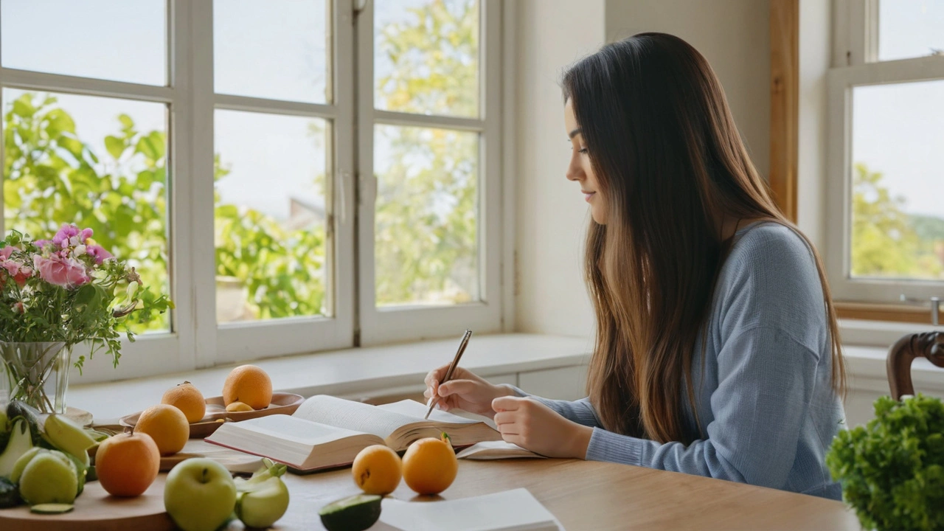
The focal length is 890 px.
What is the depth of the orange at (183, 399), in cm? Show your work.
Edge pixels: (166, 391), (203, 417)
Actual size ~ 7.1 cm
Apparent size = sqrt((203 - 166)**2 + (417 - 391)**2) = 45 px
Depth = focal length * actual size / apparent size = 890 * 7.1 / 45 = 140.4 cm
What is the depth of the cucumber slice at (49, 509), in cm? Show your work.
Edge pixels: (29, 508), (74, 508)
Actual size ~ 4.7 cm
Apparent size = 74 - 29 = 45 px
Depth = focal length * actual size / apparent size = 890 * 4.7 / 45 = 93.0 cm
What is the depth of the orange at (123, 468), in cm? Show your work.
Edge pixels: (95, 463), (160, 463)
Actual size ~ 7.4 cm
Apparent size = 160 - 95 = 65 px
Depth = focal length * actual size / apparent size = 890 * 7.4 / 65 = 101.3 cm
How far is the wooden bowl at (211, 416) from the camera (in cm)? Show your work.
Edge pixels: (122, 427), (290, 394)
Actual size ~ 27.8 cm
Apparent size = sqrt((290 - 122)**2 + (427 - 394)**2) = 171 px
Depth = focal length * actual size / apparent size = 890 * 27.8 / 171 = 144.7 cm
